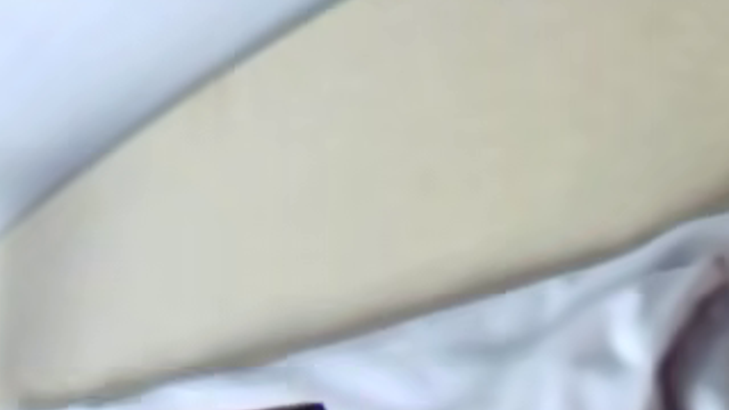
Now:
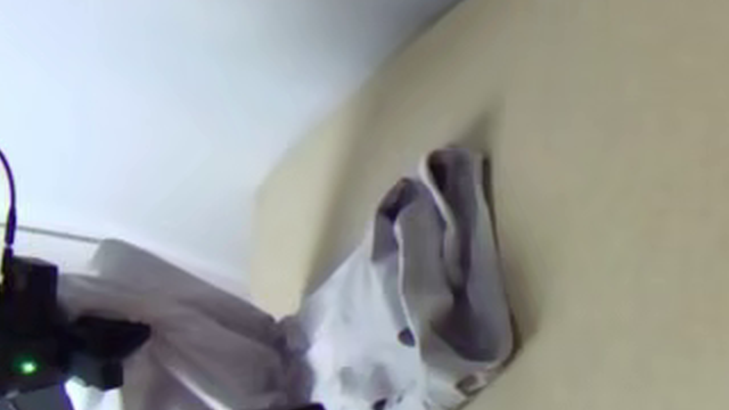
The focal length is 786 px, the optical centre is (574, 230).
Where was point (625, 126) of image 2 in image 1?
hidden
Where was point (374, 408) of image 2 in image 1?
out of view
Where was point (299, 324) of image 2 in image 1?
out of view
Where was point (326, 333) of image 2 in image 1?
out of view
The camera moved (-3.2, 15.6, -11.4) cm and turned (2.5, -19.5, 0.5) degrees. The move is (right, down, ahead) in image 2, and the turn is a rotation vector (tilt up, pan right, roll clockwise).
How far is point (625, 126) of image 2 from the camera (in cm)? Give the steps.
In image 1: hidden, so can't triangulate
Depth by eye ≈ 44.5 cm
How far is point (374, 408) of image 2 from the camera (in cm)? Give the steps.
In image 1: out of view, so can't triangulate
Depth by eye ≈ 61.2 cm
